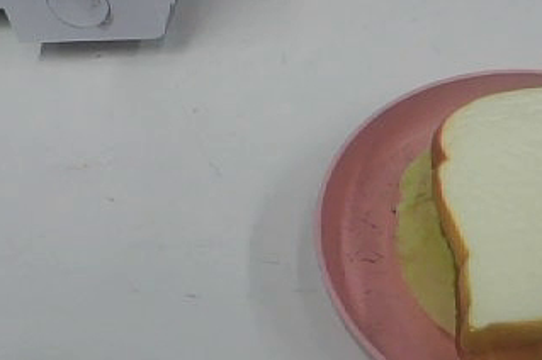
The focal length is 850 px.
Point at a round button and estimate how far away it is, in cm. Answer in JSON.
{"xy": [77, 0], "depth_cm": 50.1}
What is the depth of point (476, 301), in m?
0.345
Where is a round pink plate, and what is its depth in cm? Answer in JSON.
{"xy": [391, 326], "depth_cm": 38.4}
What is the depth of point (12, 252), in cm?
44.0
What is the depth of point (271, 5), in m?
0.560
